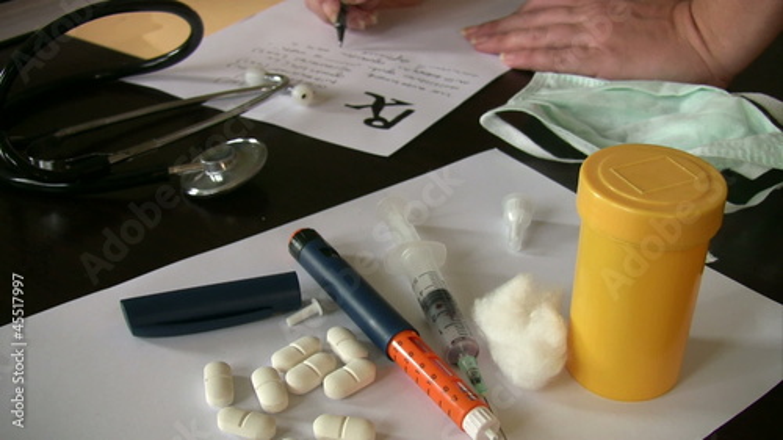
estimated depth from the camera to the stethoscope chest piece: 19 inches.
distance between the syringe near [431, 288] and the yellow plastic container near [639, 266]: 4 inches.
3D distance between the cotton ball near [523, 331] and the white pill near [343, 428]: 3 inches.
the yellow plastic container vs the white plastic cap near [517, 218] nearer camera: The yellow plastic container.
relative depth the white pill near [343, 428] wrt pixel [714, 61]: -7 inches.
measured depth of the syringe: 17 inches.
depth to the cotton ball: 15 inches.
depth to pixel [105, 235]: 18 inches.
